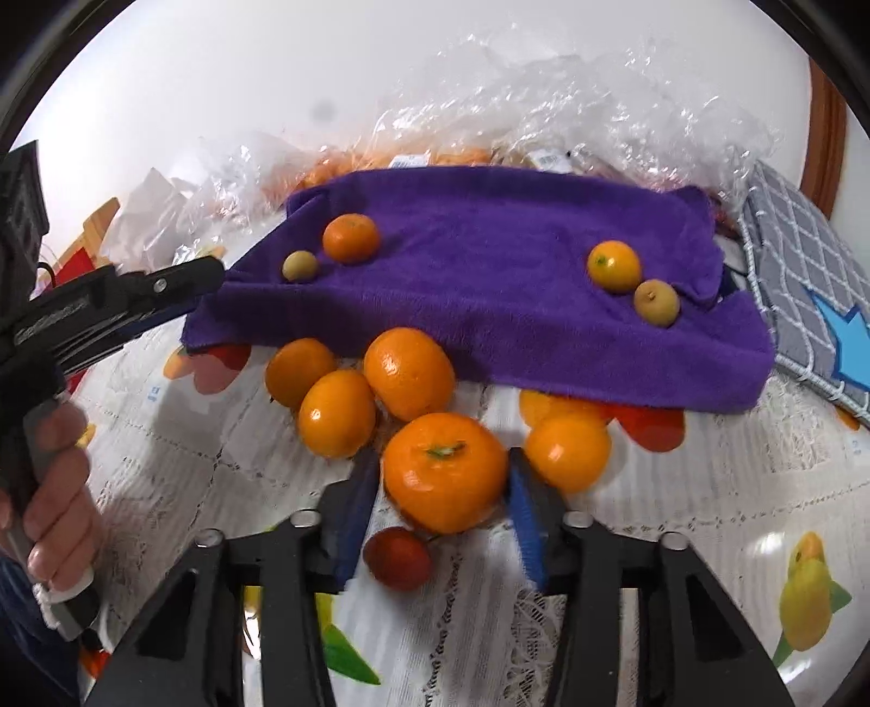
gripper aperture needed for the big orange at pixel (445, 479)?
4.0 cm
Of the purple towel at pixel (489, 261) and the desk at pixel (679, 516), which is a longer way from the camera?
the purple towel
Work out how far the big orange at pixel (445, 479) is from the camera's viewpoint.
9.6 cm
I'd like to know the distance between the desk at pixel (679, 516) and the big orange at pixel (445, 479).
10.0 cm
